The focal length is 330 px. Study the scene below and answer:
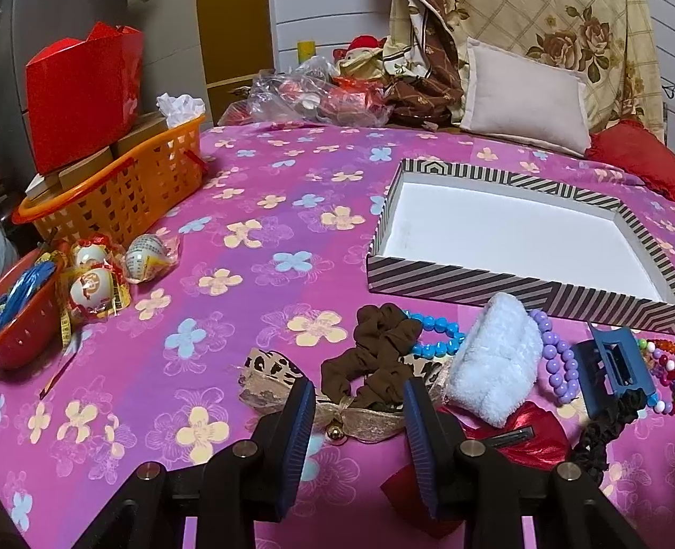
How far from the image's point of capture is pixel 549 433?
14.0 cm

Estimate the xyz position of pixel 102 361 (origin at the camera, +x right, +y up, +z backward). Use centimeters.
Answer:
(-21.2, -7.2, -23.0)

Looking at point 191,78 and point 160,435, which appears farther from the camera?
point 191,78

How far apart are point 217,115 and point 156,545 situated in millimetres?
1521

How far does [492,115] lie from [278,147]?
595mm

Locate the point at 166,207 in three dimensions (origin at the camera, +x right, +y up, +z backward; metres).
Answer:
(-0.261, 0.105, -0.445)

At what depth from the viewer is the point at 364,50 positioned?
88.7cm

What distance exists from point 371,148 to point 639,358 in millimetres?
504

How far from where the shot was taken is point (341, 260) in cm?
30.9

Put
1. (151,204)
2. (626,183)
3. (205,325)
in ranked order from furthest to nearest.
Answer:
(626,183), (151,204), (205,325)

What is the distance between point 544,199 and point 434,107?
0.542 m

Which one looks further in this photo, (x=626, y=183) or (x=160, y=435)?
(x=626, y=183)

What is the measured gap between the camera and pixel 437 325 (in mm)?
227

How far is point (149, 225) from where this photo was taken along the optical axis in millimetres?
415

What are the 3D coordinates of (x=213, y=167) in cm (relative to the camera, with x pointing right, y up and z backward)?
(-23.1, 20.0, -55.2)

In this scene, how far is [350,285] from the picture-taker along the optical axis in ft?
0.920

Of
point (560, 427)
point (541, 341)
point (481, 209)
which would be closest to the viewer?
point (560, 427)

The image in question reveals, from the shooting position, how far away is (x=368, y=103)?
0.817m

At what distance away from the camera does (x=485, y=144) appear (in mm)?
575

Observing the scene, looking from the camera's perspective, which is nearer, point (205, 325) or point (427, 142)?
point (205, 325)

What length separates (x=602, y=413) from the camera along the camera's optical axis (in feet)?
0.435

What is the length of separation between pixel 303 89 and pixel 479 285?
871mm

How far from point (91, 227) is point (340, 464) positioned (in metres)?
0.369
